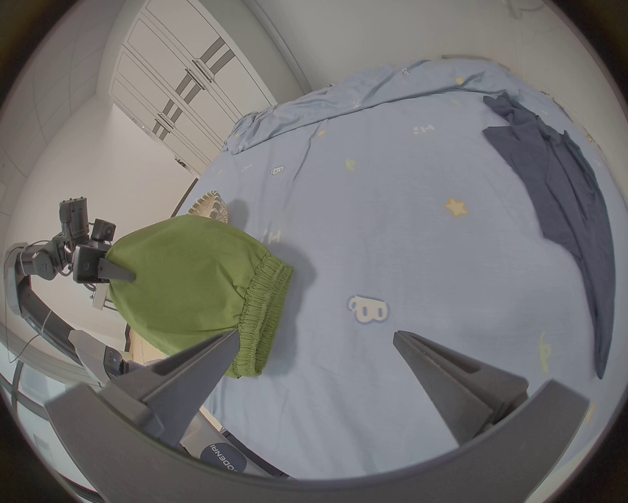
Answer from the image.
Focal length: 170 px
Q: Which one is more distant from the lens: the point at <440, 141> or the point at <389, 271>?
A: the point at <440, 141>
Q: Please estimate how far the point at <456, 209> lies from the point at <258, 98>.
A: roughly 140.8 cm
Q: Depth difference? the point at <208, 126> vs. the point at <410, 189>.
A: roughly 93.4 cm
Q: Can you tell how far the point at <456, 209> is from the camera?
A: roughly 20.3 cm
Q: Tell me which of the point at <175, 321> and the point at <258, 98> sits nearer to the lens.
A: the point at <175, 321>
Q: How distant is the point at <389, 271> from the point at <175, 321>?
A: roughly 28.4 cm
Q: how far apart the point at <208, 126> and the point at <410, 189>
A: roughly 181.4 cm
